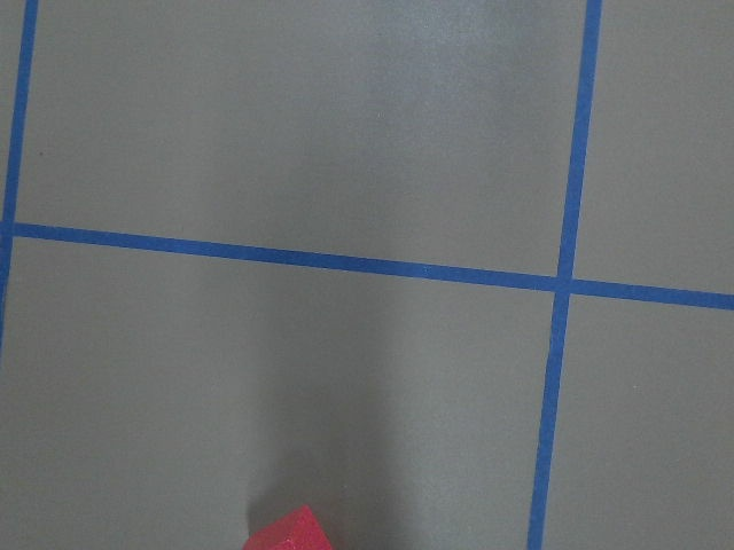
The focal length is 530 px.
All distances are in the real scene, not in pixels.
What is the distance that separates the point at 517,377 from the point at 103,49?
0.380 m

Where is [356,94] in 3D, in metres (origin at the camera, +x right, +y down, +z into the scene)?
(-0.008, -0.126, 0.372)

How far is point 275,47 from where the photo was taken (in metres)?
0.376

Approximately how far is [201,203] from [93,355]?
0.456ft

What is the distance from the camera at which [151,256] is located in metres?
0.386

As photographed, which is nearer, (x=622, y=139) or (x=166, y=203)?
(x=622, y=139)

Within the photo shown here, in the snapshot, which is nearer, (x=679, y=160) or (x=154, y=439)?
(x=679, y=160)

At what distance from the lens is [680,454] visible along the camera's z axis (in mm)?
357

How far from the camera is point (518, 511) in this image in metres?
0.366

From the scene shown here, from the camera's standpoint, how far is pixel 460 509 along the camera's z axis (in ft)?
1.211

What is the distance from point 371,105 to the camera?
37.1 centimetres

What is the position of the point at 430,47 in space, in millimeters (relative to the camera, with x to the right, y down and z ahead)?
(44, -157, 367)

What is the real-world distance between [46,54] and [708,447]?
0.547 metres

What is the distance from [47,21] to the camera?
0.390 meters

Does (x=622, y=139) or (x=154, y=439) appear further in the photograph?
(x=154, y=439)

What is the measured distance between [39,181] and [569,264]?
0.388 m

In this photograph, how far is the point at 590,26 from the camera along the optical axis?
0.358m

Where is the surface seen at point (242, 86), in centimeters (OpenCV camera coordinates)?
(-8.9, -13.4, 37.9)

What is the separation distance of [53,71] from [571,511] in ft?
1.602

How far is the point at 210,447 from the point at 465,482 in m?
0.184

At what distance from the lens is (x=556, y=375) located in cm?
36.3
